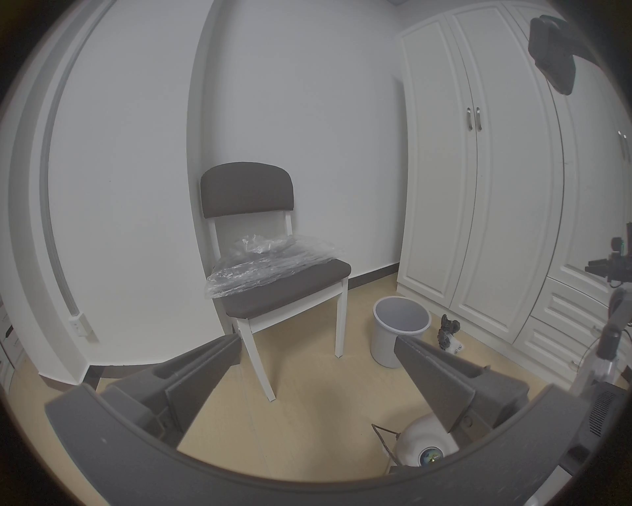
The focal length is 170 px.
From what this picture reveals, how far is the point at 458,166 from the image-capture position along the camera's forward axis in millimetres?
597

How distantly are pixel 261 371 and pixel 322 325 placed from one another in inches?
19.49

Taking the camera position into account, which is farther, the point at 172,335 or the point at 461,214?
the point at 461,214

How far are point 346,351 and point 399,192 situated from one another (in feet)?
3.749

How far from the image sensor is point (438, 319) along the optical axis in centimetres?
82.9

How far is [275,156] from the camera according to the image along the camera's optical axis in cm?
72.8

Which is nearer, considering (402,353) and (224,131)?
(402,353)

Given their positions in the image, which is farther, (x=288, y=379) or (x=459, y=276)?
(x=459, y=276)

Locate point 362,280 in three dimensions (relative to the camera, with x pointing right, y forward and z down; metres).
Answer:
(0.353, 1.252, 0.203)

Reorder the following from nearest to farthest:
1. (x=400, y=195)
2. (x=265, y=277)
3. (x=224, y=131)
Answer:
(x=265, y=277) → (x=224, y=131) → (x=400, y=195)

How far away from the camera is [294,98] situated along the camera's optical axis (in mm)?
661

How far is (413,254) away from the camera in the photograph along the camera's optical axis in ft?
3.143

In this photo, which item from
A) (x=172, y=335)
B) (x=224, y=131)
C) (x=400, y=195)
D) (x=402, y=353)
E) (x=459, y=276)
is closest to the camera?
(x=402, y=353)

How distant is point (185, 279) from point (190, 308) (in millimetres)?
116

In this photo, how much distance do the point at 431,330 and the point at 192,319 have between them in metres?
1.116

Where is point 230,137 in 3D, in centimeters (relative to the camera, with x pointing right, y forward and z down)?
(-37.4, 61.2, -51.3)

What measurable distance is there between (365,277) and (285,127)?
111.0 centimetres

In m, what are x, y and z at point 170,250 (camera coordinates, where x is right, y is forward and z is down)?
(-0.444, 0.422, -0.008)

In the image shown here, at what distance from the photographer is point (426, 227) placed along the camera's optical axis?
2.756 feet

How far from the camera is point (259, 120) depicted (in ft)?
2.084

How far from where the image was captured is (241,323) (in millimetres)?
354

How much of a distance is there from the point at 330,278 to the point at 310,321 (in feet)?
1.768

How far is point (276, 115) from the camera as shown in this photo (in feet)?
2.166
